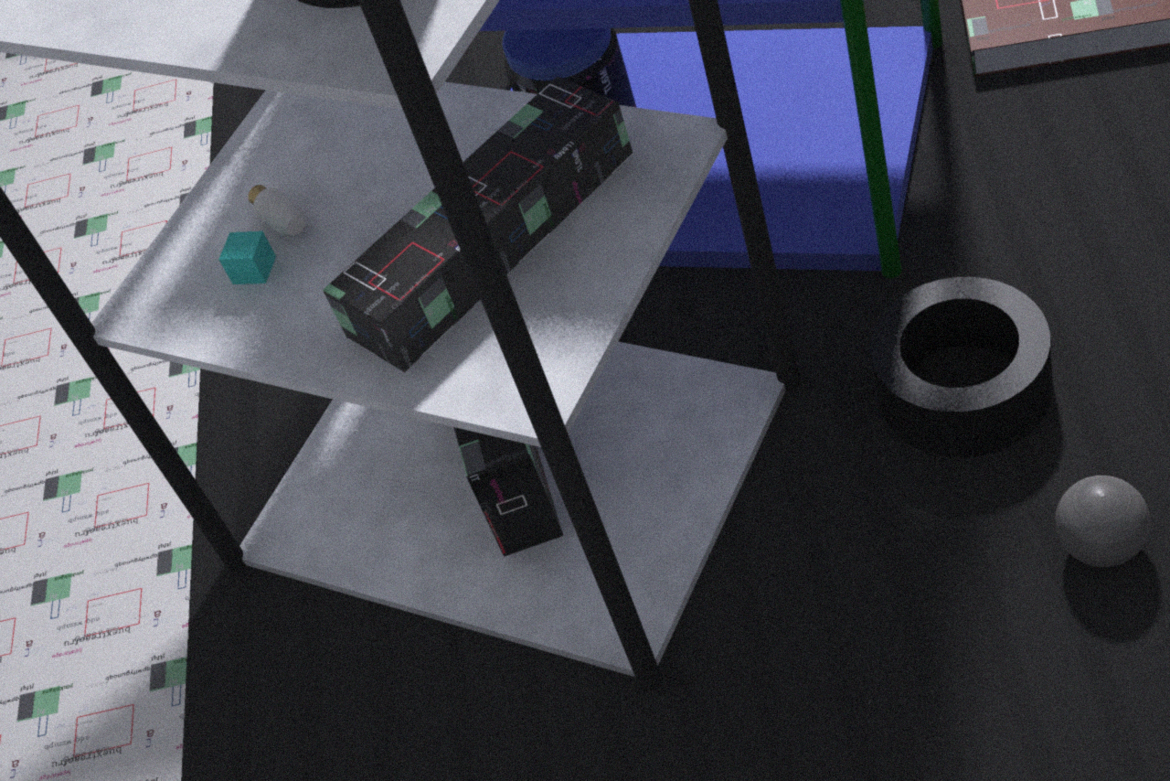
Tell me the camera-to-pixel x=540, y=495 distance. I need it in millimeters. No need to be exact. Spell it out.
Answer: One thousand one hundred thirty-five millimetres
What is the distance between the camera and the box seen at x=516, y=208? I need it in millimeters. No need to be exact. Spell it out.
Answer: Nine hundred eighty-two millimetres
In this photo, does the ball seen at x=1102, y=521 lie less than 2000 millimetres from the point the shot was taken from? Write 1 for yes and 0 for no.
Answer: 1
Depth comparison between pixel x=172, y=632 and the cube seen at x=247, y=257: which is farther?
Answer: Pixel x=172, y=632
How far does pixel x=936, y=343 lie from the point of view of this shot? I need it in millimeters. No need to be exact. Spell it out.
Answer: One thousand two hundred millimetres
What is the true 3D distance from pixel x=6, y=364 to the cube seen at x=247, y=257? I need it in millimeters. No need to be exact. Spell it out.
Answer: One thousand six hundred thirty-four millimetres
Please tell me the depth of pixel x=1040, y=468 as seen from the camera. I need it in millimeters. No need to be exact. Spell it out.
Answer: One thousand one hundred twenty-seven millimetres
